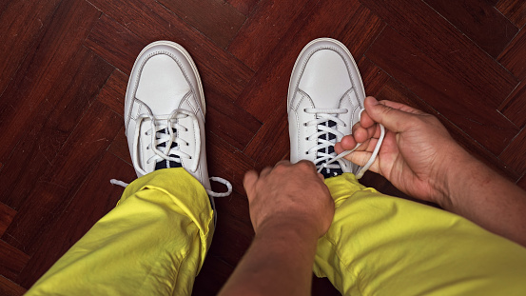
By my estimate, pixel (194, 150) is 22 inches from the camera.
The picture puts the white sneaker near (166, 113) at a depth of 23 inches.
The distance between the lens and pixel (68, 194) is 24 inches.
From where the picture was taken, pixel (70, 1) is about 22 inches away.
